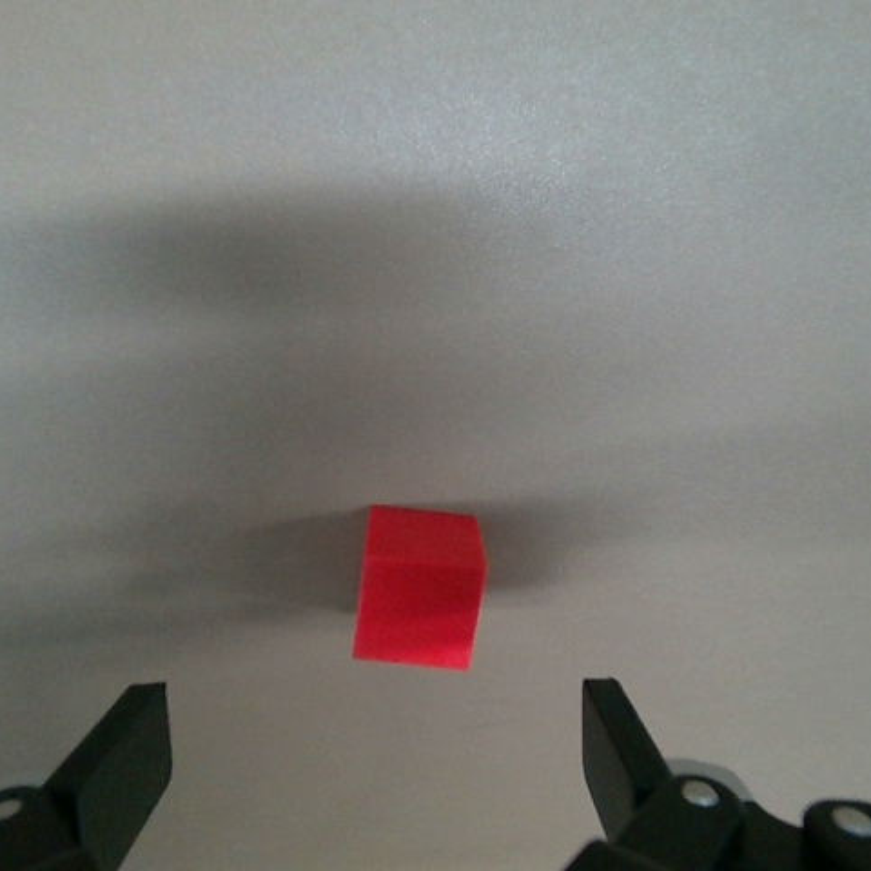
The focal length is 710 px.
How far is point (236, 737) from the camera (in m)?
0.25
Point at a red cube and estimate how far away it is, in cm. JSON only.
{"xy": [425, 563], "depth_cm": 19.9}
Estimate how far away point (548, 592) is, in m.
0.24
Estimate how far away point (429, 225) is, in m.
0.20
